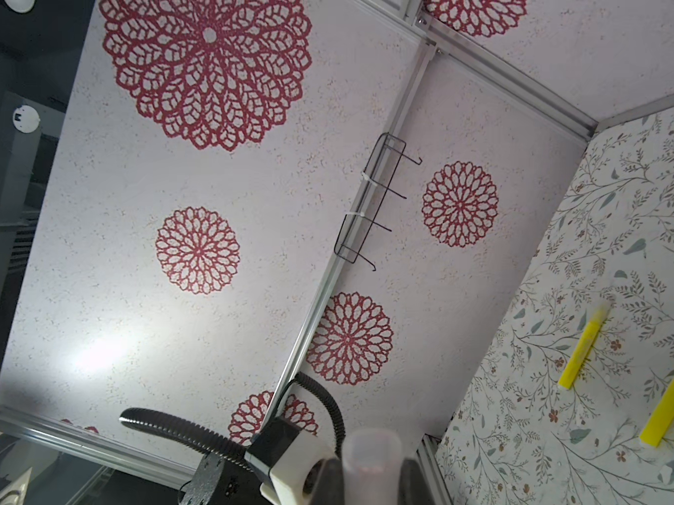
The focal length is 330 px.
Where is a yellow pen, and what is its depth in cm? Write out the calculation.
Pixel: (595, 323)
Edge pixels: (562, 387), (606, 301)
Span in pixels = √((606 - 562)² + (387 - 301)²) = 97 px
Real span ≈ 13.1 cm
Distance = focal length · real span / span in pixels = 330 · 13.1 / 97 = 44.6 cm
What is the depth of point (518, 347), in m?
0.614
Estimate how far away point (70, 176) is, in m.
0.651
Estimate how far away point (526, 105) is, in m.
0.691
